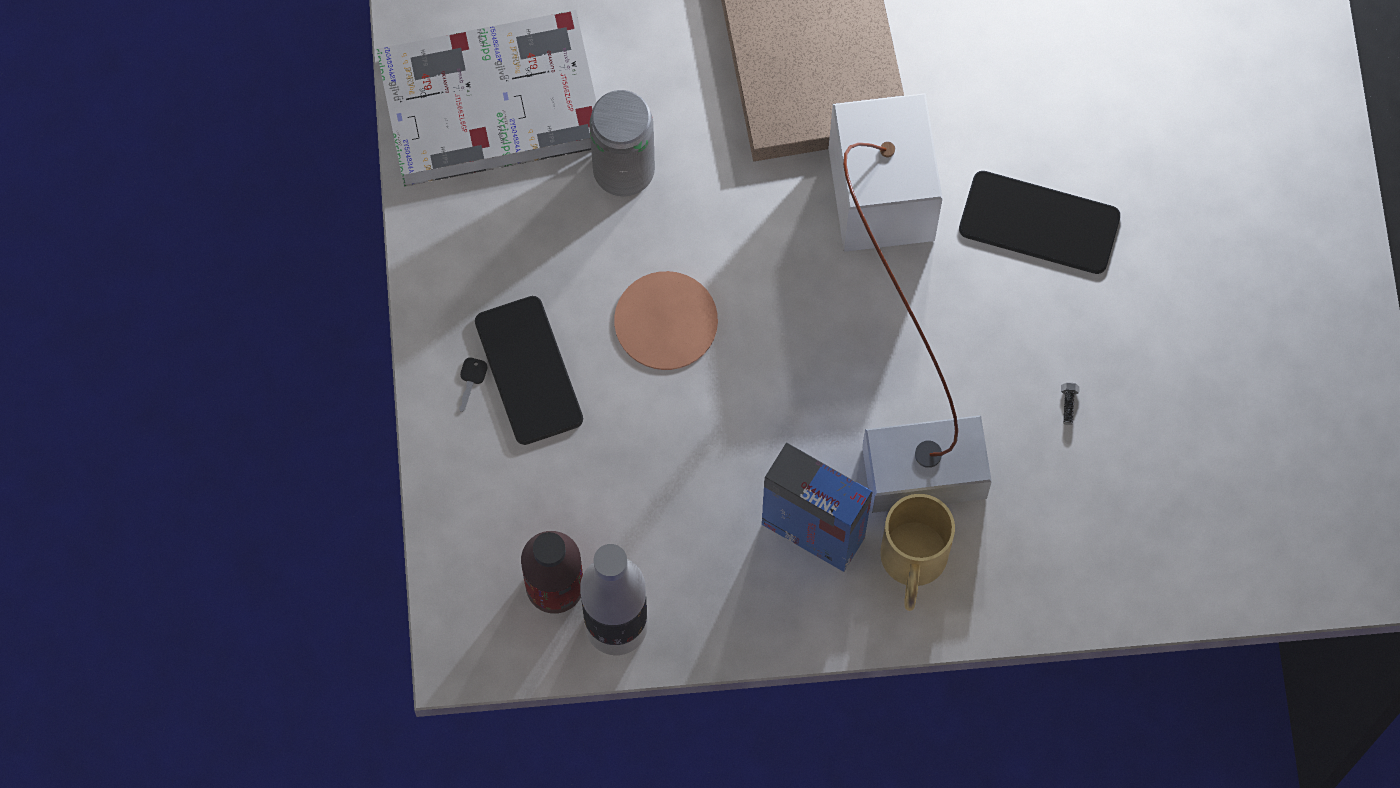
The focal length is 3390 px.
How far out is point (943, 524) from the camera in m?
3.226

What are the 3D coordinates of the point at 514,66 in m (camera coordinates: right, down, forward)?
(-0.186, -0.328, 3.391)

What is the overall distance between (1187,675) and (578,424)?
1110mm

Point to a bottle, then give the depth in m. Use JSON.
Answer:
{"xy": [552, 571], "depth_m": 3.143}

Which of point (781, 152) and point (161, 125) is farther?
point (161, 125)

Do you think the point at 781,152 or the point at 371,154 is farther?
the point at 371,154

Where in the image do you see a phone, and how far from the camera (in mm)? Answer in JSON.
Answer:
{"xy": [1039, 222], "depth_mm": 3363}

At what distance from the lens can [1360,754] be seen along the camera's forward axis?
3770mm

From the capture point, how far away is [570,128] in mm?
3370

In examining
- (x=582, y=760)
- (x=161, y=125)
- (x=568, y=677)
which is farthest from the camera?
(x=161, y=125)

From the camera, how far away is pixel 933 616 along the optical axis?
3.244m

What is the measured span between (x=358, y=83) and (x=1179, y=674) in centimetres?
127.9

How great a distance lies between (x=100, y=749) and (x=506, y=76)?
1136mm

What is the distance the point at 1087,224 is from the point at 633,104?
472 millimetres

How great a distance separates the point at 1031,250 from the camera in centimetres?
335.4

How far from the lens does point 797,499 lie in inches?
123.13

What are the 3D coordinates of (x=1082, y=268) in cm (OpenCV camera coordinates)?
(37.8, -12.4, 334.9)

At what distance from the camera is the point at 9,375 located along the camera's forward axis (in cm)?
421.6

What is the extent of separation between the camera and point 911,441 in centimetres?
323.6
